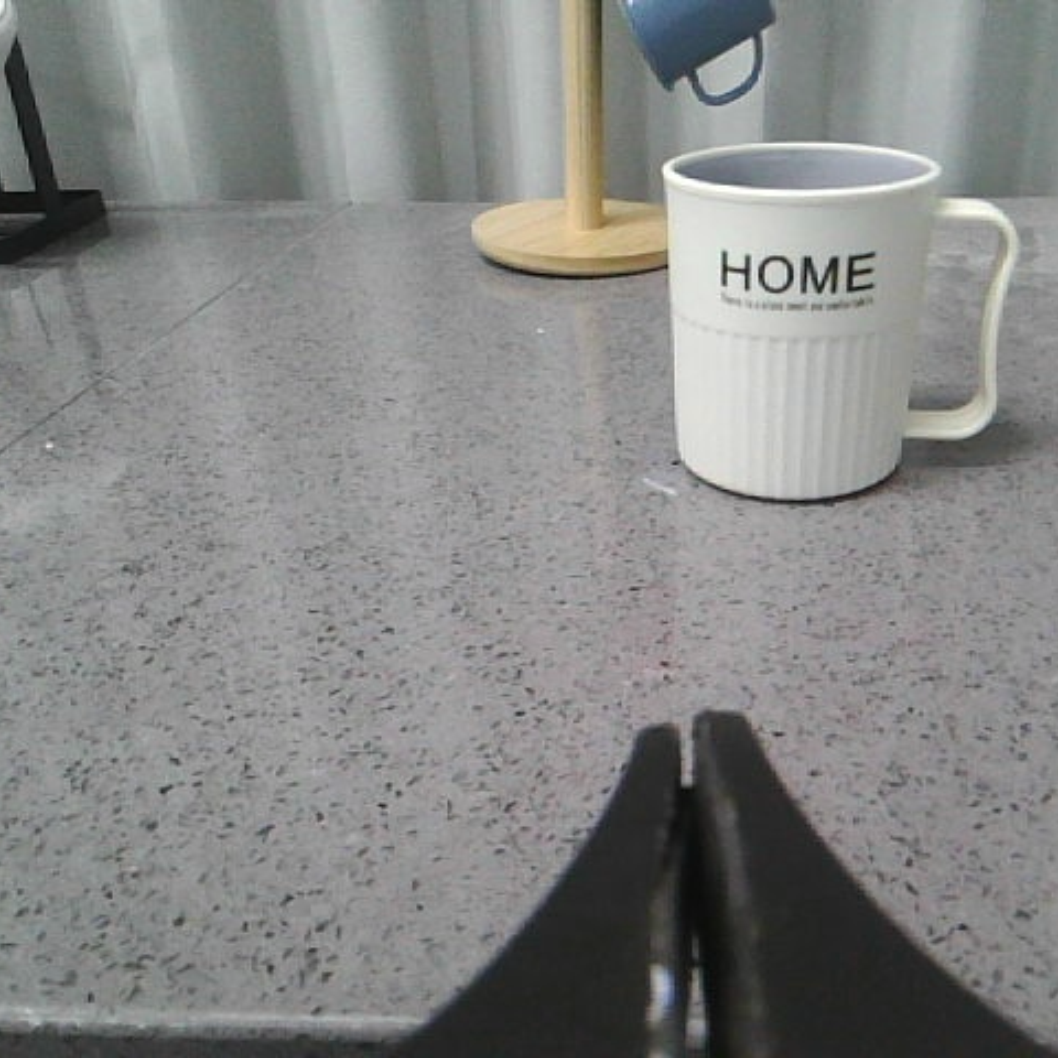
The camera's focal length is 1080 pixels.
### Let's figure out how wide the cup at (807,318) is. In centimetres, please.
10.4

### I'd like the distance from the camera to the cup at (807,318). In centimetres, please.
31.4

